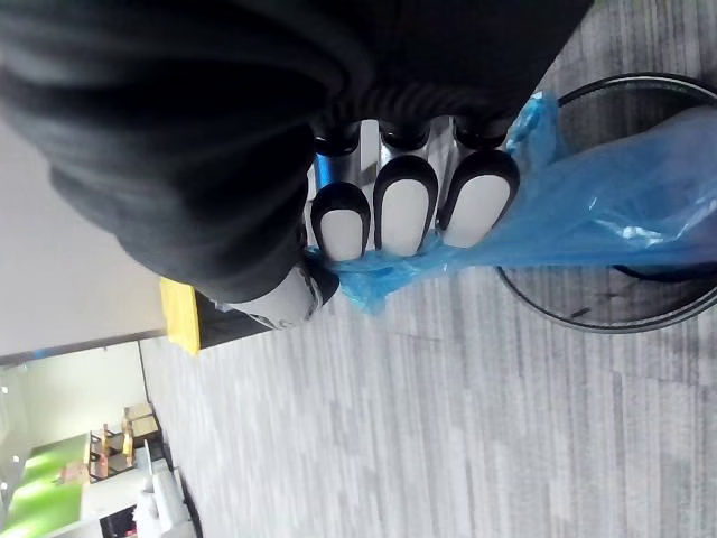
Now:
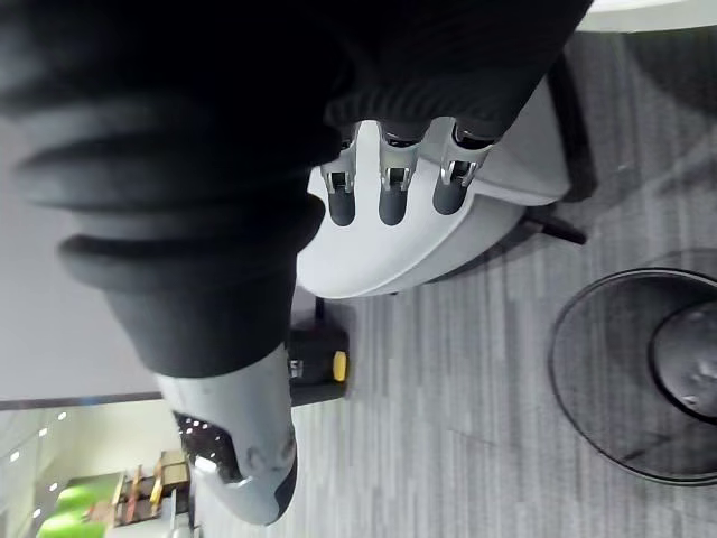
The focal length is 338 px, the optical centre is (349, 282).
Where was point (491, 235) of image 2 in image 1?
hidden
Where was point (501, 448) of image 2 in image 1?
[445, 343]
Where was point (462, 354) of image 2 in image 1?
hidden
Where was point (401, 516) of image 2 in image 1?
[359, 422]
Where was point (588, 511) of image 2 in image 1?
[530, 386]
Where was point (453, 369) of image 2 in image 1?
hidden
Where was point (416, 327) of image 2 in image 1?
hidden
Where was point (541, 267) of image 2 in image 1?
hidden
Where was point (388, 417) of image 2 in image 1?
[337, 334]
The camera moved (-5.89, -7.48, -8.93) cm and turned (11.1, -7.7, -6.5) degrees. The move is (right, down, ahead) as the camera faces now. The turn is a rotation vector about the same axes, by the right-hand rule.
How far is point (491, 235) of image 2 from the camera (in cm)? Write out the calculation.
In image 1: hidden, so can't triangulate
Estimated depth ≈ 58.8 cm
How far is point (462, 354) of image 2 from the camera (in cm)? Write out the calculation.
In image 1: hidden, so can't triangulate
Estimated depth ≈ 92.7 cm
